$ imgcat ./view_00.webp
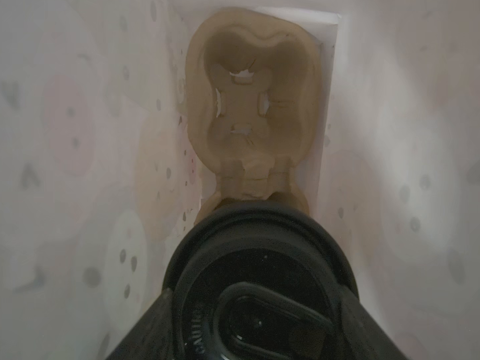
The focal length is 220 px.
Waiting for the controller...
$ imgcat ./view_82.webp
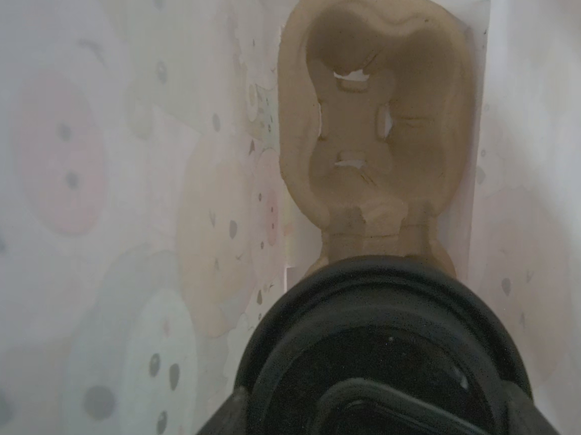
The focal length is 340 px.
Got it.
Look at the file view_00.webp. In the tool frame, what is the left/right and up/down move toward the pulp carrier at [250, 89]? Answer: Needs 0.011 m to the right and 0.059 m up to point at the pulp carrier at [250, 89].
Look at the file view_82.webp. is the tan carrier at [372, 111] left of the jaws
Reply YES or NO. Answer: NO
